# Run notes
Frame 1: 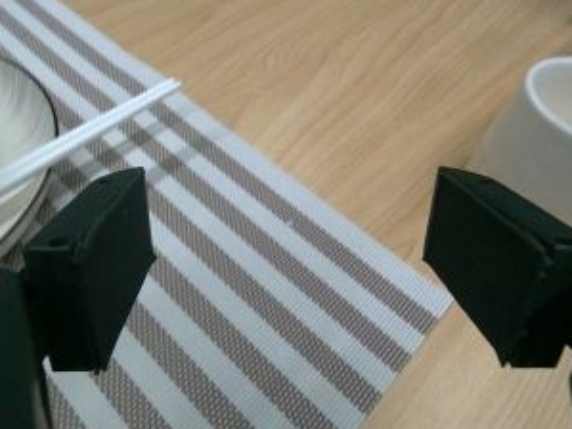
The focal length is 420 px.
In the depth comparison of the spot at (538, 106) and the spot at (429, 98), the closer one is the spot at (538, 106).
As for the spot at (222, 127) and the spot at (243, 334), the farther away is the spot at (222, 127).
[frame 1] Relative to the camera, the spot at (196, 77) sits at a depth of 11 inches.
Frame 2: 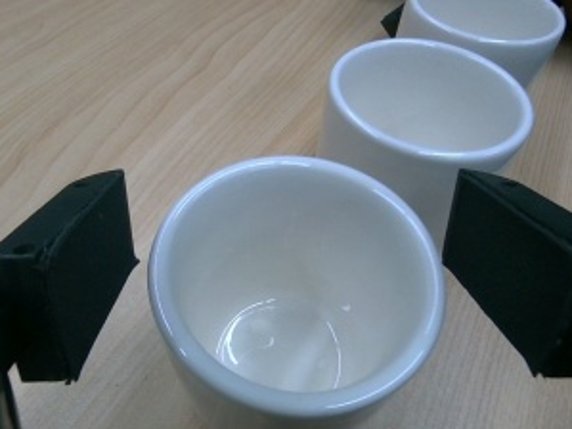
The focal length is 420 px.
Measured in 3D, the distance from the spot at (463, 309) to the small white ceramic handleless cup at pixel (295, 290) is 3 inches.
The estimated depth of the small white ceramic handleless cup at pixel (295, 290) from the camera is 6 inches.
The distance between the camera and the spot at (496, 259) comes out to 4 inches.
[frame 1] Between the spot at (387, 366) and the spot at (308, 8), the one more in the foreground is the spot at (387, 366).
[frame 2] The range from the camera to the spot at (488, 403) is 6 inches.
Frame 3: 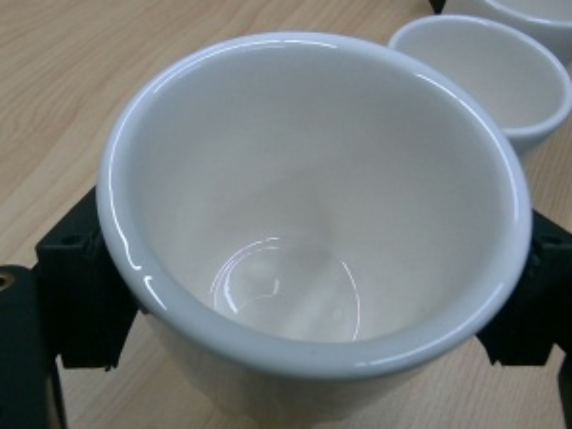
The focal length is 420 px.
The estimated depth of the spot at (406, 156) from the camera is 4 inches.
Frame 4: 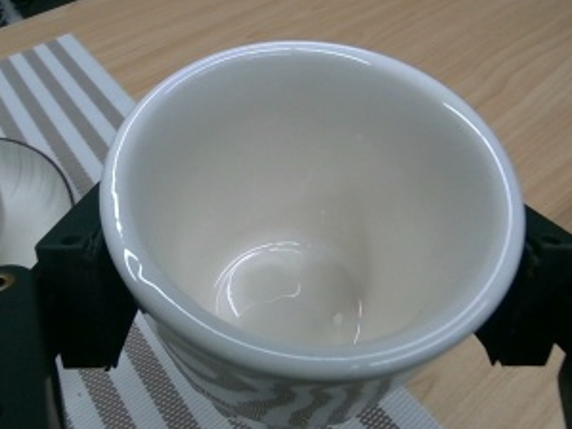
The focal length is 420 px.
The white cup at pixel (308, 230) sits 5 inches from the camera.
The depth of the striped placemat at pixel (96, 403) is 7 inches.
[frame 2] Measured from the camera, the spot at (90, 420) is 5 inches away.
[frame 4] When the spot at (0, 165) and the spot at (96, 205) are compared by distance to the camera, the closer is the spot at (96, 205).
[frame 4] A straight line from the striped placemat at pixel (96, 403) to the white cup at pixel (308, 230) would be 5 inches long.
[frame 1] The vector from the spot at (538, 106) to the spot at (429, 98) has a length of 4 inches.
